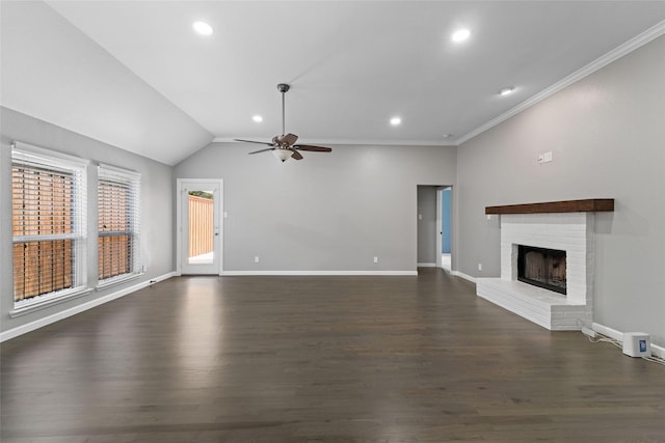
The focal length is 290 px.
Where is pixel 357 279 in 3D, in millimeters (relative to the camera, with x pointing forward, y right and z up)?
(5977, 526, -1203)

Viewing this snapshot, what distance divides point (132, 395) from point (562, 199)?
479 cm

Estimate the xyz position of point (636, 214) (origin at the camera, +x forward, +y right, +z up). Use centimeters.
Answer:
(275, 289, 7)

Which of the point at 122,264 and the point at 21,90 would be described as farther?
the point at 122,264

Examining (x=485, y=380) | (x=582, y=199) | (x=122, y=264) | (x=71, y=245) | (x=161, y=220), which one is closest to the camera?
(x=485, y=380)

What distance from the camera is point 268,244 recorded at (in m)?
6.33

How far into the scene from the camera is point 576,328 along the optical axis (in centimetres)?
320

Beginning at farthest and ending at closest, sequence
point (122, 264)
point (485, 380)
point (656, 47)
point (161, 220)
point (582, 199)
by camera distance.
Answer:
point (161, 220)
point (122, 264)
point (582, 199)
point (656, 47)
point (485, 380)

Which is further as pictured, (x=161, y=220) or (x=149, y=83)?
(x=161, y=220)

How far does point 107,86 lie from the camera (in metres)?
3.32

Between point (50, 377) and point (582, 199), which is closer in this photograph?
point (50, 377)

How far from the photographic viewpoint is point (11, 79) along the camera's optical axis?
2.63 metres

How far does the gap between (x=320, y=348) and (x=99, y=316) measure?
2995mm

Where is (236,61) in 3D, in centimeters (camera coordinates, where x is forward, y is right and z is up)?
(313, -104, 173)

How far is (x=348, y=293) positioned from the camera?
191 inches

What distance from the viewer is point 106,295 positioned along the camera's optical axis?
173 inches

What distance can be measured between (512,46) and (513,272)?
3.18 meters

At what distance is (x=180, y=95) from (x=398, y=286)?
464 cm

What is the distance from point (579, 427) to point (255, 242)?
5.64 m

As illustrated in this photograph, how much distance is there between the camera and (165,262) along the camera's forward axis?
6.06 meters

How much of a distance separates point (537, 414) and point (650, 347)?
5.72 ft

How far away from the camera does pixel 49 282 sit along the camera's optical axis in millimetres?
3484

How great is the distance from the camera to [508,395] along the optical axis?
2.00 m
